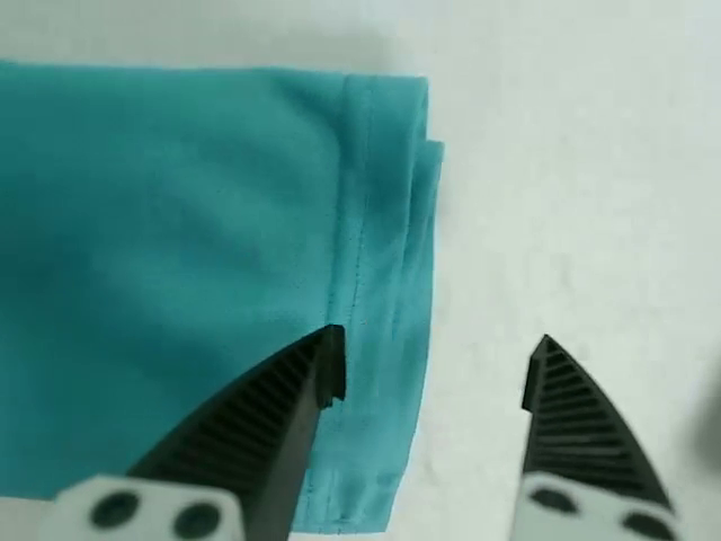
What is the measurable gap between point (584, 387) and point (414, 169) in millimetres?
75

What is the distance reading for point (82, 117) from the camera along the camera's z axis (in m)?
0.146

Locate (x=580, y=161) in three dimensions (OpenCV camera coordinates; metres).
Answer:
(0.062, -0.033, 0.152)

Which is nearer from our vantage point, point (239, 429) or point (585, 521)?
point (585, 521)

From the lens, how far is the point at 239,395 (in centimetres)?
10.2

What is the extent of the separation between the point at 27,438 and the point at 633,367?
0.213m

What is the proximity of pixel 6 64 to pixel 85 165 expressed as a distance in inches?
1.35

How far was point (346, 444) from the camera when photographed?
17.0 cm

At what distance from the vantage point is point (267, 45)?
146 millimetres

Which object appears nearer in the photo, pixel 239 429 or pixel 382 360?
pixel 239 429

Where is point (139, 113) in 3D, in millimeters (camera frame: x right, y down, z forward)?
(-66, -45, 144)

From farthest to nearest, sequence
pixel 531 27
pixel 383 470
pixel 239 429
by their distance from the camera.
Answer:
1. pixel 383 470
2. pixel 531 27
3. pixel 239 429

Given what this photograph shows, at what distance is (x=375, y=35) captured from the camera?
0.144m

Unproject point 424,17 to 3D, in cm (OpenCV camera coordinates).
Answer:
(1.5, -7.1, 14.2)

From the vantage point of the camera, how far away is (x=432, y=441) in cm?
18.2

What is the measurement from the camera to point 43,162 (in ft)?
0.507

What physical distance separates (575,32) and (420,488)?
0.159 meters

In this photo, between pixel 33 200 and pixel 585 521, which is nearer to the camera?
pixel 585 521

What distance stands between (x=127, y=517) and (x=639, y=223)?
0.500 feet

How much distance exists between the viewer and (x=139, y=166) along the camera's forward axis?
15.6cm

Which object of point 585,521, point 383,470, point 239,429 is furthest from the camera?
point 383,470

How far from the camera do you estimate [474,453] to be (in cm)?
18.3

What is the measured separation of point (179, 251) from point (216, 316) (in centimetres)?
2.4
